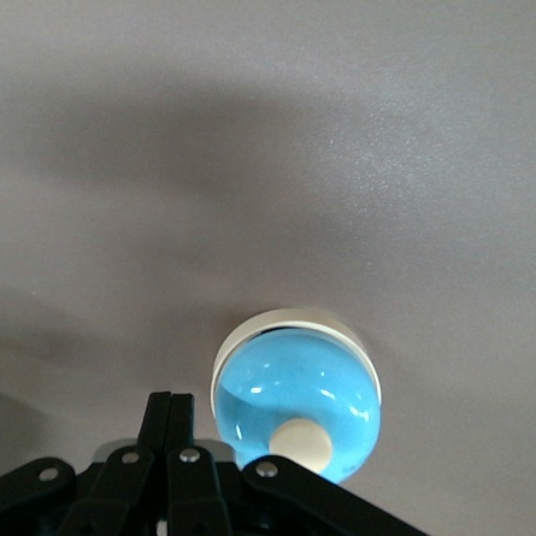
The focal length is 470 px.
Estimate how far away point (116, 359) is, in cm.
19.5
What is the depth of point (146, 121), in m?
0.171
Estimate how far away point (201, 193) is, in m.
0.175
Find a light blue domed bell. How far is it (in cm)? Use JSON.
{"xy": [296, 390], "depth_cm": 15.1}
